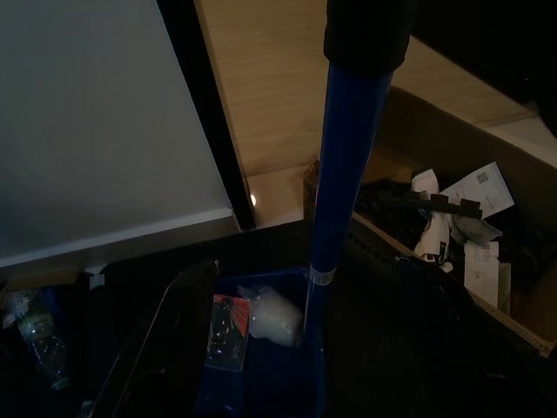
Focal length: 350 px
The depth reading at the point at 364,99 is 104 mm.
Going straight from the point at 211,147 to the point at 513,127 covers 734 mm.
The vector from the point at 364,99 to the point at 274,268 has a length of 612 mm.
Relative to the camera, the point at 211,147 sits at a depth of 501 mm.
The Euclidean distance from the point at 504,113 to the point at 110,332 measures 981 mm.
